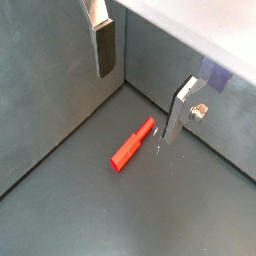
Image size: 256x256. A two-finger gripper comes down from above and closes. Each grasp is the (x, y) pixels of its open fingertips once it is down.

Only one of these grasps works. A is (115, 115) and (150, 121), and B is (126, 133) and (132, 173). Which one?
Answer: B

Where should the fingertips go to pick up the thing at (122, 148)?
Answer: [[127, 136], [143, 153]]

